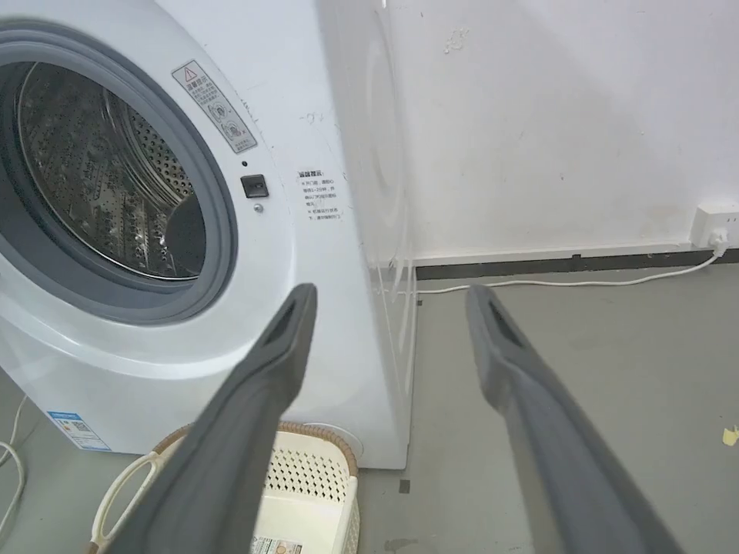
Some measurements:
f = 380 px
depth check: pixel x=700, y=508 beyond pixel x=655, y=328? True or false? False.
Judging from the image, how far is pixel x=655, y=328 from pixel x=9, y=211? I need it in m. Reply in plain English. The distance is about 1.078 m.
Pixel x=195, y=181 closer than pixel x=9, y=211? True or false? True.
